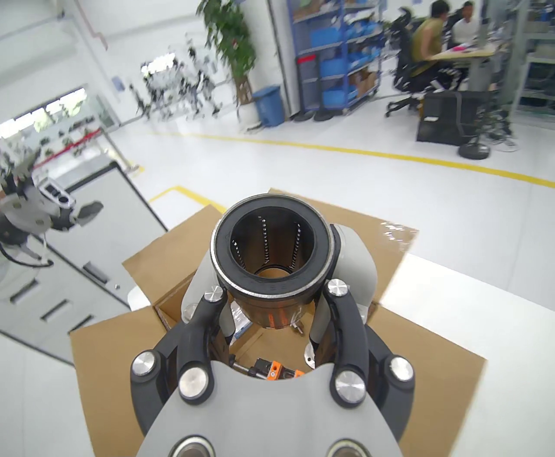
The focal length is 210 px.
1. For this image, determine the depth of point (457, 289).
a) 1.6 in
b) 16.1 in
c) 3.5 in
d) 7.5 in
b
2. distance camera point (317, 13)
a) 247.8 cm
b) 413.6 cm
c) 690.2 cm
a
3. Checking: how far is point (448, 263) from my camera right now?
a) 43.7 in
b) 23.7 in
a
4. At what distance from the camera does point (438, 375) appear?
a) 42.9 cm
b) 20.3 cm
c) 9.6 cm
b
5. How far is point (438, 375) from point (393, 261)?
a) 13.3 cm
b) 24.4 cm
a
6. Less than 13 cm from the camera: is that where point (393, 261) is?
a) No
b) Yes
a
